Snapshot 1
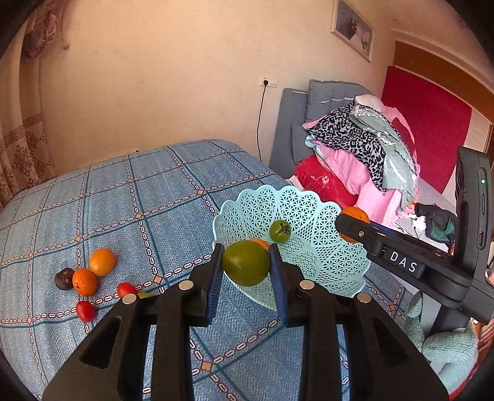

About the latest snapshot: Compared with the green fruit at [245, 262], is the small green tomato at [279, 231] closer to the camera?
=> no
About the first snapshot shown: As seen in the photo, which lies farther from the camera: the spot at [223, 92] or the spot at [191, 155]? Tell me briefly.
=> The spot at [223, 92] is more distant.
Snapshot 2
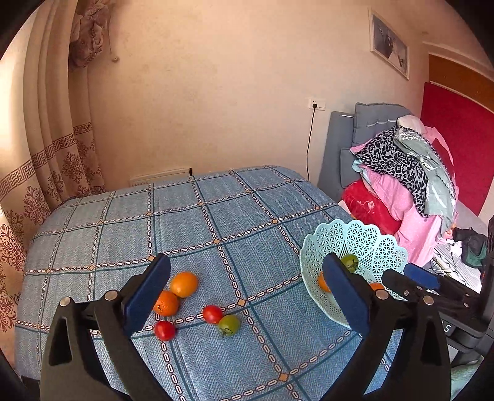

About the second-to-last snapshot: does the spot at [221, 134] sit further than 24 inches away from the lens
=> yes
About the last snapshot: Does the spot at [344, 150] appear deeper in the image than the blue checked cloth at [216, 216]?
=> yes
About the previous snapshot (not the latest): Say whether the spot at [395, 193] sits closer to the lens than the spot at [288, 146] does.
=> yes
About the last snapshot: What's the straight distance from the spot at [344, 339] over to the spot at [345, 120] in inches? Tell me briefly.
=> It's about 62.0 inches.
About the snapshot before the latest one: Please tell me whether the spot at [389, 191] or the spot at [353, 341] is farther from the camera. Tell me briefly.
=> The spot at [389, 191] is farther.
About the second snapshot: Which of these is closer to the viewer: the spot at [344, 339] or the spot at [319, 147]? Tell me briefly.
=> Going with the spot at [344, 339].
